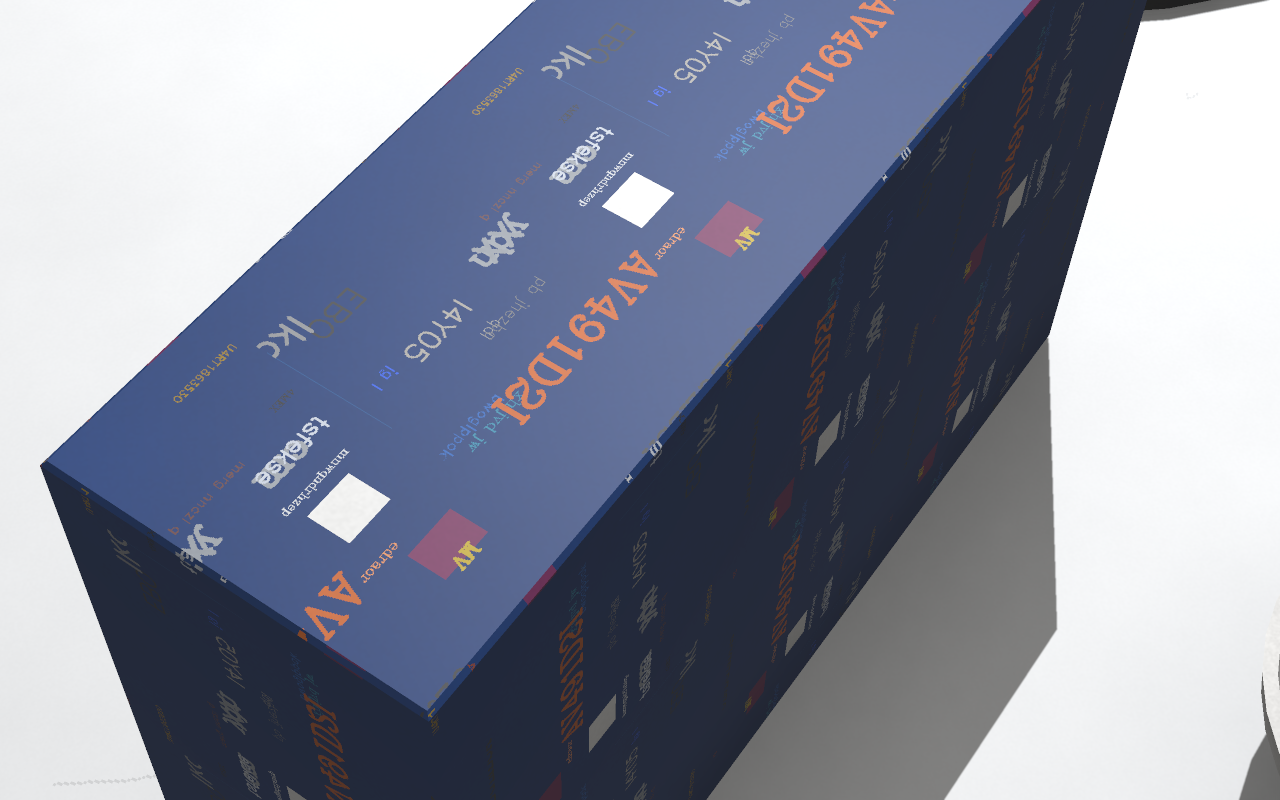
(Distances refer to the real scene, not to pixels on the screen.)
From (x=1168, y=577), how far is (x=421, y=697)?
242mm

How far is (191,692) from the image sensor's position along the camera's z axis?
0.312 m

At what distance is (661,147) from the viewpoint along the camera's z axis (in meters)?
0.318

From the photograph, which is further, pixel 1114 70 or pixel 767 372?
pixel 1114 70

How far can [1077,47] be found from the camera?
378mm

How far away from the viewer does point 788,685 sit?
1.426ft

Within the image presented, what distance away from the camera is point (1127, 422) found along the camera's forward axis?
48.0cm

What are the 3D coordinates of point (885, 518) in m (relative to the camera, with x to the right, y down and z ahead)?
(0.052, 0.025, 0.436)

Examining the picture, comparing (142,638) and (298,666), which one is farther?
(142,638)

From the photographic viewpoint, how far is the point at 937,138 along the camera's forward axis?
1.077 ft

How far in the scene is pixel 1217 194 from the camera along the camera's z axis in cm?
52.3

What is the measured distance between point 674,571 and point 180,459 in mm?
80

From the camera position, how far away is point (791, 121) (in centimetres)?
32.2

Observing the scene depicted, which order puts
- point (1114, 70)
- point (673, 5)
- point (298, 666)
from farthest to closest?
point (1114, 70)
point (673, 5)
point (298, 666)

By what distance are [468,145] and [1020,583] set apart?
0.192 m

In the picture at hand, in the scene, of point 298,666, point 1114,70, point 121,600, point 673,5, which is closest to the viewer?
point 298,666

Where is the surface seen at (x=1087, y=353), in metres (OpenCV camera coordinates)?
(0.106, -0.011, 0.492)

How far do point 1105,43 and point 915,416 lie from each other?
81 mm

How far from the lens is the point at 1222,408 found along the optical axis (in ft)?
1.585

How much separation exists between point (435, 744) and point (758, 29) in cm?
13.2

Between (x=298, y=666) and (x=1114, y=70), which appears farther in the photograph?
(x=1114, y=70)

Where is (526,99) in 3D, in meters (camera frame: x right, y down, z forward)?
(-0.018, -0.047, 0.323)

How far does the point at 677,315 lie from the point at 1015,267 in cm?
14.6
